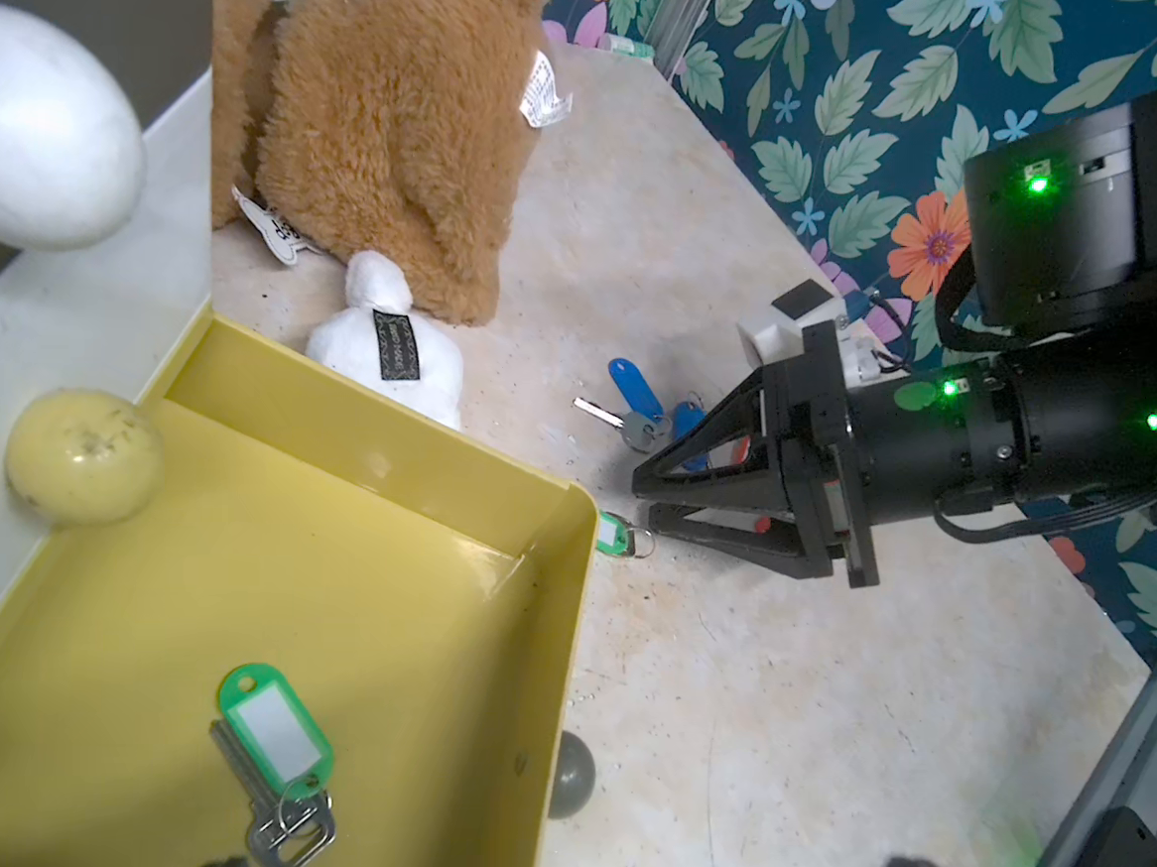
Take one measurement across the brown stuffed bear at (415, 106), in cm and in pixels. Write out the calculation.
Actual size ≈ 11.4 cm
Endpoints: (271, 83), (529, 125)
Size in pixels = √((529 - 271)² + (125 - 83)²) = 261 px
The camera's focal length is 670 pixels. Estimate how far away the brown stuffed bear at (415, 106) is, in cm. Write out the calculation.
Depth = focal length · actual size / size in pixels = 670 · 11.4 / 261 = 29.3 cm
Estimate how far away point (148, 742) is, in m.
0.214
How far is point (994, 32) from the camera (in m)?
0.535
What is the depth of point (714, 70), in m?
0.714
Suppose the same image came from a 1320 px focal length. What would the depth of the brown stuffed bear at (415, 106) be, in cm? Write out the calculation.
Depth = focal length · actual size / size in pixels = 1320 · 11.4 / 261 = 57.7 cm
